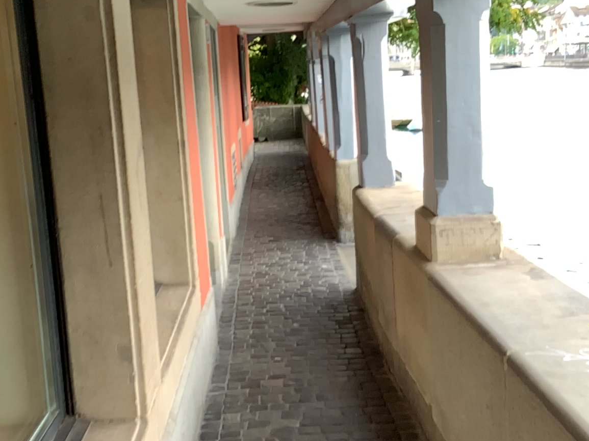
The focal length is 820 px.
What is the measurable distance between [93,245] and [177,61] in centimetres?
169

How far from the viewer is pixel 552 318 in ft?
8.05

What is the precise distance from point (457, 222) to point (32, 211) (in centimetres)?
171

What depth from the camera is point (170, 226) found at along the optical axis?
3.87m

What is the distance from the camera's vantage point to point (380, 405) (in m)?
3.69

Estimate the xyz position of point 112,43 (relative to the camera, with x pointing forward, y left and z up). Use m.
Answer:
(2.27, 0.51, 0.50)

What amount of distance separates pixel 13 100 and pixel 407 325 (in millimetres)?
2115

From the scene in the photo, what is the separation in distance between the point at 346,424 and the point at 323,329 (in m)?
1.39

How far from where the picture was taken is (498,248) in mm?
3290

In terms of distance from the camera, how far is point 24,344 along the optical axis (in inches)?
95.4

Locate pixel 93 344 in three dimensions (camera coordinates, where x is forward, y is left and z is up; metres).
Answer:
(2.40, 0.59, -0.37)

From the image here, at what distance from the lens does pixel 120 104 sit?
2.29 m

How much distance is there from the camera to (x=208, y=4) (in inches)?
191

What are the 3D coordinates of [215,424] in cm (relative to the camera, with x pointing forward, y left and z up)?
(354, 34, -88)

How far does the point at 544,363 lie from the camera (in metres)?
2.13

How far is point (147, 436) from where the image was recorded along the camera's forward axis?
242 cm
